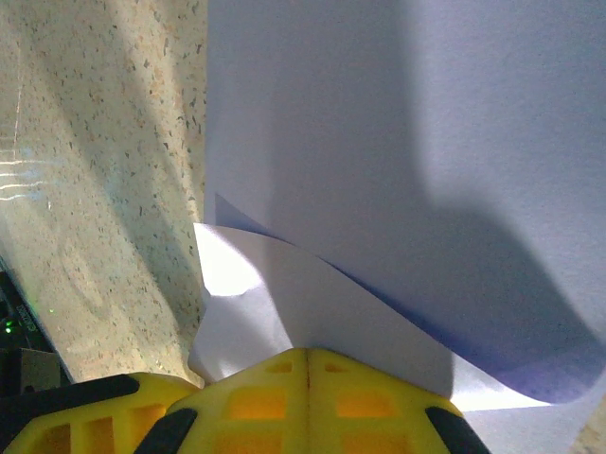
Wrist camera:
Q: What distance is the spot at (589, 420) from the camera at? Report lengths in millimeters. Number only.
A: 55
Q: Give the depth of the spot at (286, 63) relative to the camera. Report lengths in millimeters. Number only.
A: 80
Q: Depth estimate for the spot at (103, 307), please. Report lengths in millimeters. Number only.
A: 199
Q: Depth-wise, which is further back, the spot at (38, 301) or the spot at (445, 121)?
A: spot at (38, 301)
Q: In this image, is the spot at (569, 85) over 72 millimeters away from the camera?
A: No
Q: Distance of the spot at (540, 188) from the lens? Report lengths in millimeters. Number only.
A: 54
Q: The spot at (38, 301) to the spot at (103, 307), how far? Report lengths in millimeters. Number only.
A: 167
